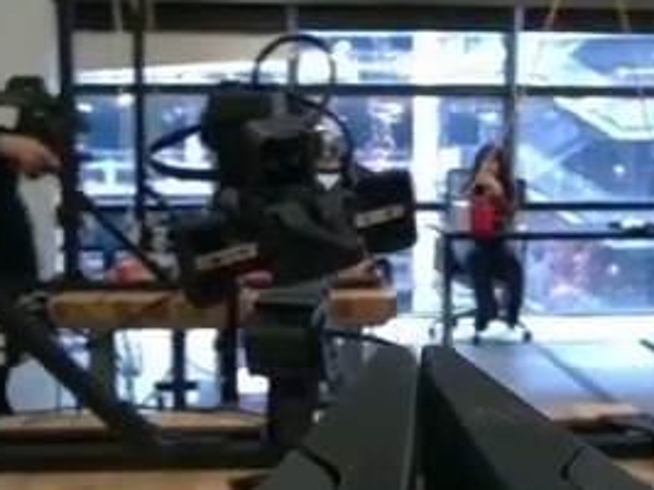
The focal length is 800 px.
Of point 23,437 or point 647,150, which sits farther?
point 647,150

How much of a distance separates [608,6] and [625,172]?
924 mm

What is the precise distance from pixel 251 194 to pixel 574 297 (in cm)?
410.6

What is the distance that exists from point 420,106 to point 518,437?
437.1 cm

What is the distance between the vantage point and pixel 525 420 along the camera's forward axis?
80 millimetres

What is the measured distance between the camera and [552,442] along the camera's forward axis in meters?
0.075

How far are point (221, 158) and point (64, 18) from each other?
6.025 feet

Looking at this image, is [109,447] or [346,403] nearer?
[346,403]

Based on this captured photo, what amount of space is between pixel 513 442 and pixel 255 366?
67.6 centimetres

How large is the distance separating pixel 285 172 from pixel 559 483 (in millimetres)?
525

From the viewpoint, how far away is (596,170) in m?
4.389

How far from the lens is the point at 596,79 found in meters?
4.369

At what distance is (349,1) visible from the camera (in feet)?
14.164

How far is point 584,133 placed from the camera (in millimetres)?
4379

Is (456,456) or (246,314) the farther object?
(246,314)

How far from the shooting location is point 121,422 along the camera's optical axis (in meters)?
0.761

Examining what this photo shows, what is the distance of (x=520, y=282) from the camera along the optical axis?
426.2cm

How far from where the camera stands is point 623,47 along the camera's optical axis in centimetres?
436.4

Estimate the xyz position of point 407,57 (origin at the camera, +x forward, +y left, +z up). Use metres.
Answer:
(4.349, -0.446, 1.022)

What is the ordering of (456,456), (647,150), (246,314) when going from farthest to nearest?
(647,150) > (246,314) > (456,456)

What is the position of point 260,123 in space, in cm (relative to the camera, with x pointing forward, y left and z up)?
(58.4, 4.8, 8.8)

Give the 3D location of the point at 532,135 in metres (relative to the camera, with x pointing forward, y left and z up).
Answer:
(4.374, -1.141, 0.602)

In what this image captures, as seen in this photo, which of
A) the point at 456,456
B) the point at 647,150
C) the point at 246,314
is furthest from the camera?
the point at 647,150
